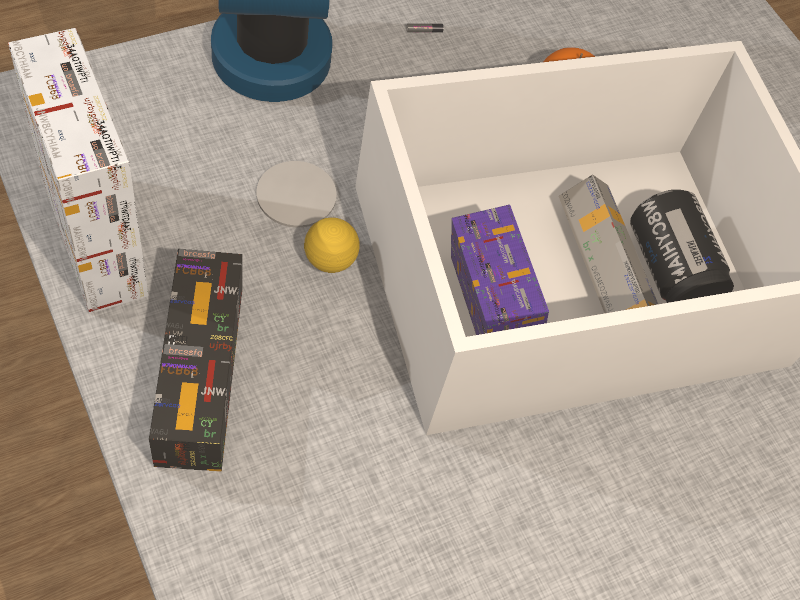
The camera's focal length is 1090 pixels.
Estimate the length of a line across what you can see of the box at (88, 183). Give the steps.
Physical size: about 26.6 cm
Opposite edges: (50, 33), (120, 304)
Apparent size = sqrt((120 - 50)^2 + (304 - 33)^2) = 280 px
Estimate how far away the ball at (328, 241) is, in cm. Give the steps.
Physical size: about 5.5 cm
Opposite edges: (312, 225), (351, 264)
Apparent size = sqrt((351 - 312)^2 + (264 - 225)^2) = 55 px
Depth = focal length * physical size / apparent size = 1090 * 5.5 / 55 = 109.0 cm
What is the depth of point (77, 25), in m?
2.49
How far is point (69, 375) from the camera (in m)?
2.04
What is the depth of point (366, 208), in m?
1.15
